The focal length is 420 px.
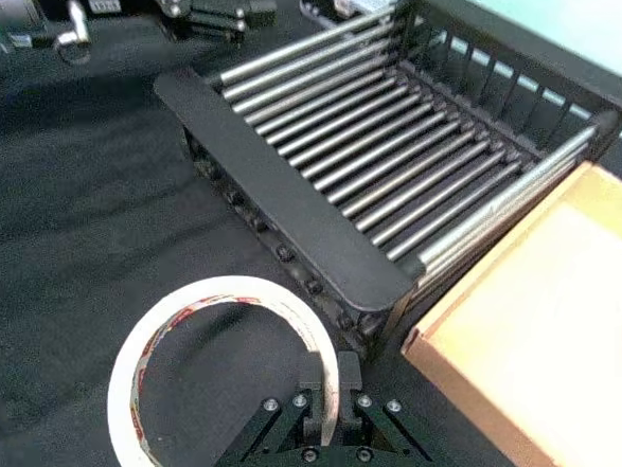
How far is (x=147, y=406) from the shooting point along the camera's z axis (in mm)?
238

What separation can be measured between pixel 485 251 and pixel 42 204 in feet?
1.091

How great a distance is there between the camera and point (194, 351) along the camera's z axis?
0.258 meters

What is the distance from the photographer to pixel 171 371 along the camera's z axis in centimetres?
25.0

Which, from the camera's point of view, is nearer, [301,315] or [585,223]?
[301,315]

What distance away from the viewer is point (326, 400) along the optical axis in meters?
0.173

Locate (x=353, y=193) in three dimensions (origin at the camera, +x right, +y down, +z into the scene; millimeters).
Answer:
(33, -32, 330)

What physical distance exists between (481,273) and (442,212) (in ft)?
0.272

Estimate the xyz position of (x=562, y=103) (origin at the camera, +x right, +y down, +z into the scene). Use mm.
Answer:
(194, -101, 319)

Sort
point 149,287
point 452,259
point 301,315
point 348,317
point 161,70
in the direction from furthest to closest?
point 161,70, point 149,287, point 348,317, point 452,259, point 301,315

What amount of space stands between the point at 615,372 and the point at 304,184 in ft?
0.735

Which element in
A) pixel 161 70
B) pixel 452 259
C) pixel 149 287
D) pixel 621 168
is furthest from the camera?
pixel 161 70

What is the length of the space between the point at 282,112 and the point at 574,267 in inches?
10.43

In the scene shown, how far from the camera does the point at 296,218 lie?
0.693ft

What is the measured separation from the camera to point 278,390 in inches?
9.64

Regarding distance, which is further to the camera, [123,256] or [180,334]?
[123,256]

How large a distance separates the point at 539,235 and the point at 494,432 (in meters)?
0.161

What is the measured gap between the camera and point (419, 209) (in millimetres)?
312

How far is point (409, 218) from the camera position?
1.008ft

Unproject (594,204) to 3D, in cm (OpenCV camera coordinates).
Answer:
(22.0, -2.2, 31.8)

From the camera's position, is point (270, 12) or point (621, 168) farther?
point (621, 168)

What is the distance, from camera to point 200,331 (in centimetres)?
26.6

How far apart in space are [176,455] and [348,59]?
1.086 ft
